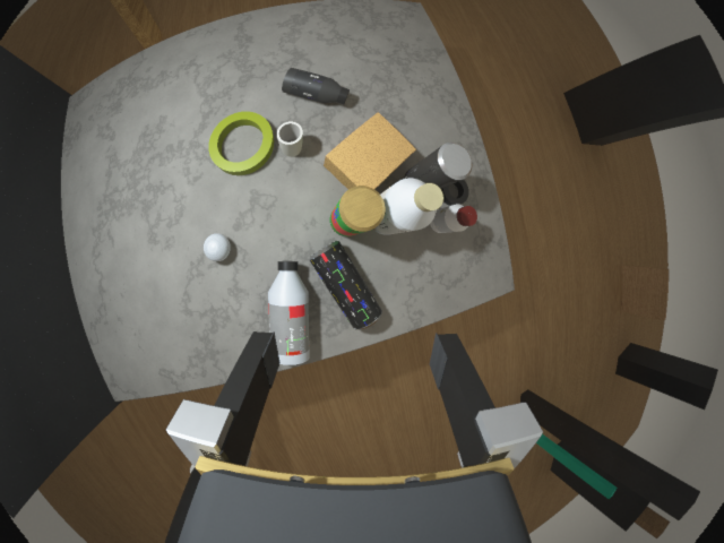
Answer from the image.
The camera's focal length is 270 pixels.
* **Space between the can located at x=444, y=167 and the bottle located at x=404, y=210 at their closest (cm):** 2.4
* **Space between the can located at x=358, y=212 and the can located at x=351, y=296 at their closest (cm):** 1.1
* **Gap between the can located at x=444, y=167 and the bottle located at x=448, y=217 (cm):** 3.2
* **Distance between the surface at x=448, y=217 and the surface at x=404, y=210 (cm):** 12.0
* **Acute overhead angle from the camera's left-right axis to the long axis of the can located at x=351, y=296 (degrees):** 58
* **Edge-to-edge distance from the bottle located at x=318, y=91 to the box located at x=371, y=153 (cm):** 5.4
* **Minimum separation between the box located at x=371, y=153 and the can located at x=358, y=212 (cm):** 1.2
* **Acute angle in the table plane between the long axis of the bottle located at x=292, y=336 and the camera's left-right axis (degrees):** 89
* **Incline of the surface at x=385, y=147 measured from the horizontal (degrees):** 0
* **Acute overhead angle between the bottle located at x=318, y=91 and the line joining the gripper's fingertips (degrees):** 17
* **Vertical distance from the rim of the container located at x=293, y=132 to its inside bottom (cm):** 5.6
